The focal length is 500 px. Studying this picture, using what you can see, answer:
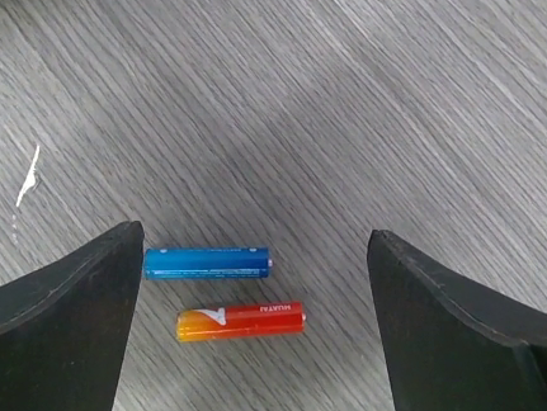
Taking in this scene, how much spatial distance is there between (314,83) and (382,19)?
0.037 meters

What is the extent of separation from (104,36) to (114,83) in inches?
0.75

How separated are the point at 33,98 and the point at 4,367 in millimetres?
136

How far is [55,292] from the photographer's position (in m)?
0.092

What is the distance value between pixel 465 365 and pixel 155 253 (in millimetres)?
114

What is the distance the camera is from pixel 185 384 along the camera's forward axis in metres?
0.174

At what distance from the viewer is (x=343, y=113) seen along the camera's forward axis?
18.4cm

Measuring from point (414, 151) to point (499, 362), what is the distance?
0.404 feet

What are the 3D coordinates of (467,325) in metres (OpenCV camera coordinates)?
(0.031, 0.019, 0.081)

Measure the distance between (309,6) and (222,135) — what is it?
0.060 m

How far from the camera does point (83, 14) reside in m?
0.184

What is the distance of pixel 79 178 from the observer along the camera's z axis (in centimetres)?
17.9

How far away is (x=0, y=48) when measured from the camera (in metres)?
0.182

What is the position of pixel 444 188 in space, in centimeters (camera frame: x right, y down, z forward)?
(6.3, -0.6, 18.3)

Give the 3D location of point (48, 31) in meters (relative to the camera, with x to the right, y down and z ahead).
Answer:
(-0.085, -0.066, 0.183)

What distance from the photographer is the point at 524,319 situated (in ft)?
0.271

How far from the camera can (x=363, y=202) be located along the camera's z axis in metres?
0.182

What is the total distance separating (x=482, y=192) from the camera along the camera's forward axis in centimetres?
18.4
